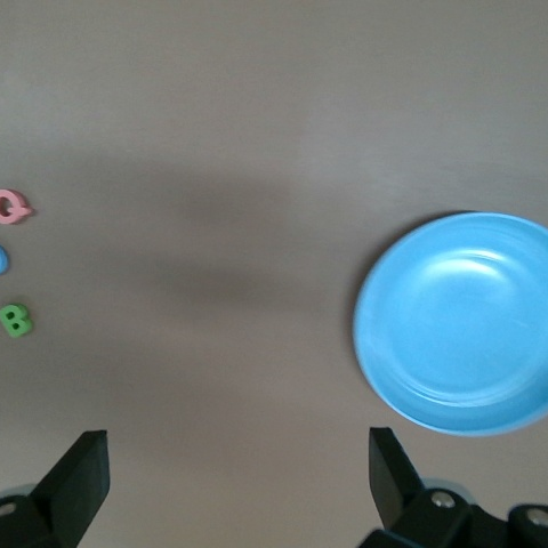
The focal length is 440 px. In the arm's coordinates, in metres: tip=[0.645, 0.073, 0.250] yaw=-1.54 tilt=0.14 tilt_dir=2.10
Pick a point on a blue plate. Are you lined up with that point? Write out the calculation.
Blue plate: at (478, 314)
Where the gripper would land: (285, 292)
Offset right in the picture ~ 0.171 m
Offset up in the picture ~ -0.017 m
Picture right, in the arm's axes = (cos(yaw), sin(yaw)) = (cos(-1.54), sin(-1.54)) = (0.031, -1.000)
Picture up, in the arm's axes = (-sin(yaw), cos(yaw)) = (1.000, 0.031)
Move = offset right * picture right + offset up * picture up = 0.171 * (0.031, -1.000) + (-0.017) * (1.000, 0.031) = (-0.012, -0.172) m
Target = tip + move = (0.645, 0.073) + (-0.012, -0.172) = (0.633, -0.099) m
Length of the move = sqrt((-0.012)**2 + (-0.172)**2) = 0.172 m
Lined up (within 0.02 m)? 0.172 >= 0.02, so no
